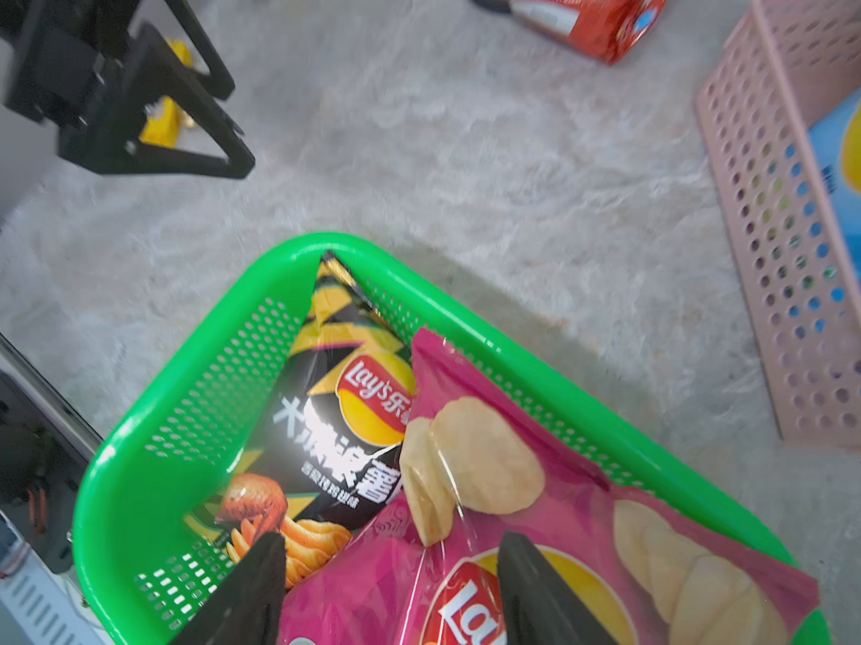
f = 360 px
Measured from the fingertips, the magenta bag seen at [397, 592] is 0.09 m away.
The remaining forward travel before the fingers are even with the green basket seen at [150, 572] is 0.09 m.
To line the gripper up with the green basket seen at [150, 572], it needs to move 0.16 m left.
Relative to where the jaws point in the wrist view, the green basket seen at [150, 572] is 0.15 m down.
